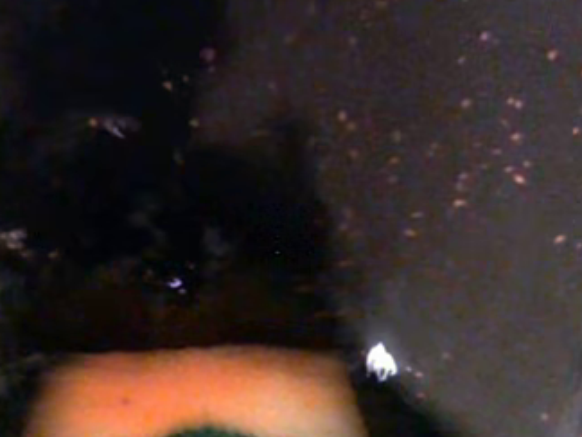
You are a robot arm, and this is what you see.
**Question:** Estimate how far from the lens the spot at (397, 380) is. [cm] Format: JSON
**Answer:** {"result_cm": 11.0}

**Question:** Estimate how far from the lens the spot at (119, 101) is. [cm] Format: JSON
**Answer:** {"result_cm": 7.9}

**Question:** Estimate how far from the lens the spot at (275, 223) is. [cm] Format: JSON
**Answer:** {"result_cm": 9.1}

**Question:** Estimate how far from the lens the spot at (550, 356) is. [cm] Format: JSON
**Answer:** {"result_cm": 11.7}

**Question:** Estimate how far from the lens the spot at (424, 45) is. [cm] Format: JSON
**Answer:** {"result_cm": 8.9}

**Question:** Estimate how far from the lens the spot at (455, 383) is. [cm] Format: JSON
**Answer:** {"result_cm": 11.4}

